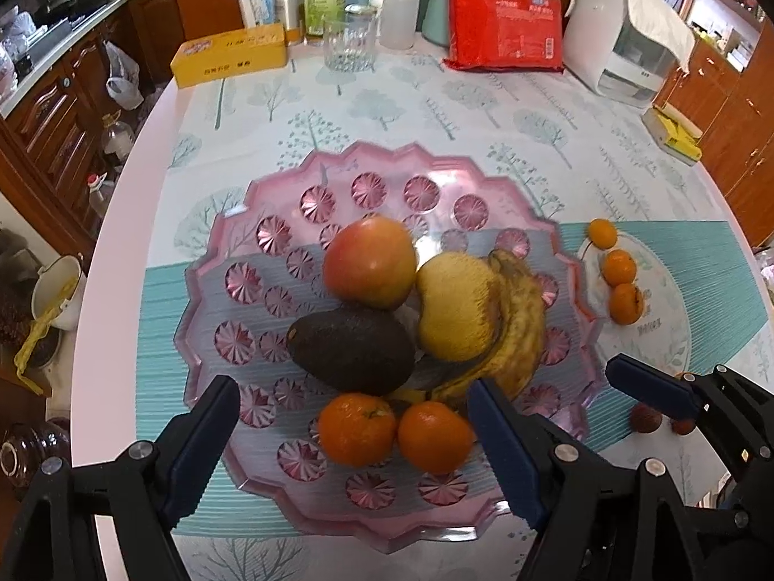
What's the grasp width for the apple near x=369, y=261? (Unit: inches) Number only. 2.4
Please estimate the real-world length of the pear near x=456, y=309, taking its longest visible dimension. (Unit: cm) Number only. 7.0
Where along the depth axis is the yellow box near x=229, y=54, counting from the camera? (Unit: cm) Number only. 40.9
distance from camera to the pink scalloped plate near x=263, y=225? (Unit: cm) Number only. 24.0
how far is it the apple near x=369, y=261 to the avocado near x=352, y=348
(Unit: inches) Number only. 2.1
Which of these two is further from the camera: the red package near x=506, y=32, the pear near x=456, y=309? red package
